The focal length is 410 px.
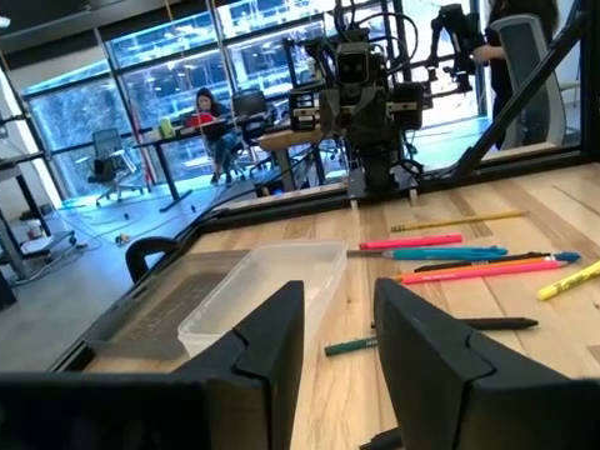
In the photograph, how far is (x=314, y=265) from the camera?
1.777ft

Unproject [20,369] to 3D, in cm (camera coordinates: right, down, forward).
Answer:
(-146.5, 75.7, 210.8)

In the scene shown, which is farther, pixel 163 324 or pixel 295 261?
pixel 295 261

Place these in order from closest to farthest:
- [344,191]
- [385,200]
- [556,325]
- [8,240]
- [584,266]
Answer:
[556,325] < [584,266] < [385,200] < [344,191] < [8,240]

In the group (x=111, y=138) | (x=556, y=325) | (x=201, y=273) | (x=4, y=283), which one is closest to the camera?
(x=556, y=325)

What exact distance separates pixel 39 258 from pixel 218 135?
6.619 ft

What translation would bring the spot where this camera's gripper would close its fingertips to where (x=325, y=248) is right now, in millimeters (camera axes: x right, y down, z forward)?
(23, 10, 427)

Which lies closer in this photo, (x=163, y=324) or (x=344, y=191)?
(x=163, y=324)

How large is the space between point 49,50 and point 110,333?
204.60 inches

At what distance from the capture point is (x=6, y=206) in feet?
12.133

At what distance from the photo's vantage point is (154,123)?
465.5 centimetres

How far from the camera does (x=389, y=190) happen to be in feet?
2.363

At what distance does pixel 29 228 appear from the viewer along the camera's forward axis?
3827mm

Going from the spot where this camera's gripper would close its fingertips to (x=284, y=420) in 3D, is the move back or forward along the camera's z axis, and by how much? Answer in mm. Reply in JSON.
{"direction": "back", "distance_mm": 36}

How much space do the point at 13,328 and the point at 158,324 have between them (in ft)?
9.150

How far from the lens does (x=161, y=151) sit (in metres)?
4.480

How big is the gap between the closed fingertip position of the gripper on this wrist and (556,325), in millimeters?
318

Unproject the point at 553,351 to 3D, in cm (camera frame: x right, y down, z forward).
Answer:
(20.0, 10.0, 31.3)

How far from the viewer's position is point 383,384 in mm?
326

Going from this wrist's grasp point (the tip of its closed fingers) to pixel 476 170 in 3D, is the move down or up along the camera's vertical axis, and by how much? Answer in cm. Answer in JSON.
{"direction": "up", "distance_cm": 11.7}

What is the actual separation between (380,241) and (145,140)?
4.637 metres

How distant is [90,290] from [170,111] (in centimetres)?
244.0

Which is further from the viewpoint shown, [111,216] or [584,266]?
[111,216]

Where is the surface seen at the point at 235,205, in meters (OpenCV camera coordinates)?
(-0.139, -0.042, 0.881)

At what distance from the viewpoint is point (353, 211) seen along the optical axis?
718 millimetres

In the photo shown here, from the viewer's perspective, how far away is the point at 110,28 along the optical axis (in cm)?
442.5

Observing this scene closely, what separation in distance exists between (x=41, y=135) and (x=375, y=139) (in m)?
5.221
